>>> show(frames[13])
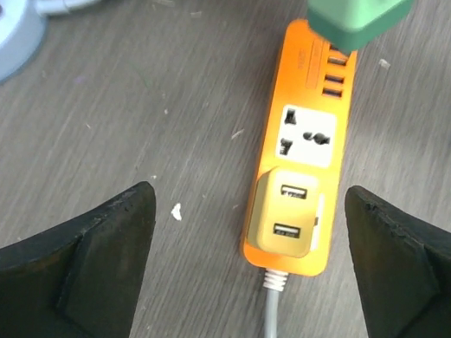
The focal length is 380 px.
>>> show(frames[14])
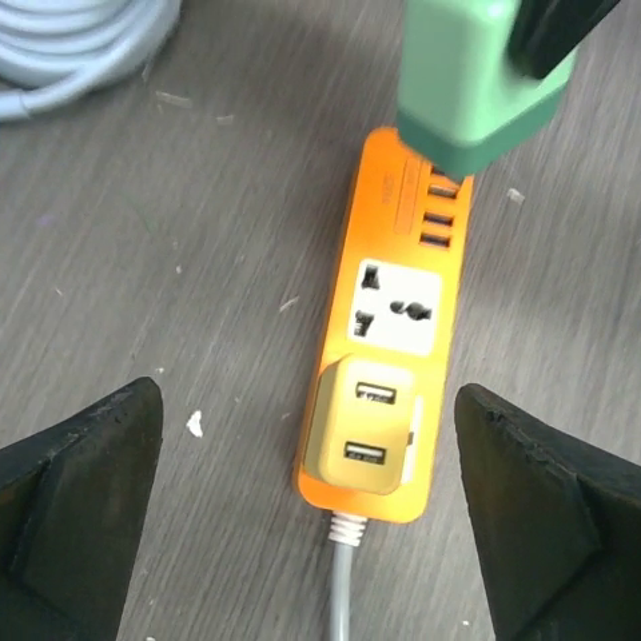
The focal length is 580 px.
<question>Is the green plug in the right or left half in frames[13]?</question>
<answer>right</answer>
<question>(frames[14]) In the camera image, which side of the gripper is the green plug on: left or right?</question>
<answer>right</answer>
